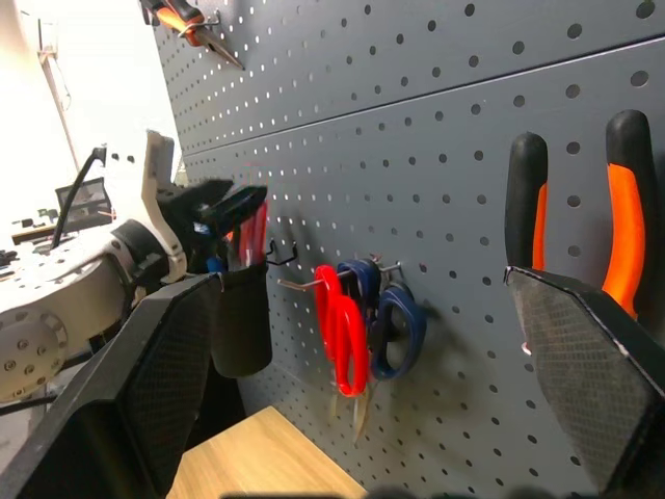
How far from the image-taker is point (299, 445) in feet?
1.773

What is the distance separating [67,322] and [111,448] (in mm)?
237

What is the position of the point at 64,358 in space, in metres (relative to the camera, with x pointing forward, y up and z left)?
(0.259, -0.068, 0.168)

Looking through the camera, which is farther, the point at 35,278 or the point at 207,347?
the point at 35,278

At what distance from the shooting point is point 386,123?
0.266 meters

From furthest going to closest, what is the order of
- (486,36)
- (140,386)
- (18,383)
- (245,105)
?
1. (245,105)
2. (18,383)
3. (486,36)
4. (140,386)

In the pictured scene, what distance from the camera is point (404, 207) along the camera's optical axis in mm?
274

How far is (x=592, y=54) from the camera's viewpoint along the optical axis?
16.5cm

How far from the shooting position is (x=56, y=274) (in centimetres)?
26.2

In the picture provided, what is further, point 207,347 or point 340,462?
point 340,462

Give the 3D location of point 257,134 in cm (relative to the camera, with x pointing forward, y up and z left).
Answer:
(41.4, 11.9, 7.1)

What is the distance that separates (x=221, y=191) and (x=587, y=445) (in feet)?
1.149

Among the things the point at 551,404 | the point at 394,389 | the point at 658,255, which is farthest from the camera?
the point at 394,389

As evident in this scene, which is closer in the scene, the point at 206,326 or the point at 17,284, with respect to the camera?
the point at 206,326

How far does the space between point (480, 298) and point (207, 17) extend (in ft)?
1.308

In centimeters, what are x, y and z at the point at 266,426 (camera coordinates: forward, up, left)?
(58.9, -25.3, 8.7)

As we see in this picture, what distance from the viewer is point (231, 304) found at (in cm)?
38.0

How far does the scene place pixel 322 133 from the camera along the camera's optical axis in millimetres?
324

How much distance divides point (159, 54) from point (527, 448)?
635mm

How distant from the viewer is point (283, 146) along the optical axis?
0.379m

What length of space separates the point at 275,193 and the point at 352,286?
6.54 inches

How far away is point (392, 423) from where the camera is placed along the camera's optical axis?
0.365 metres

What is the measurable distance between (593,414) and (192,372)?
75 millimetres
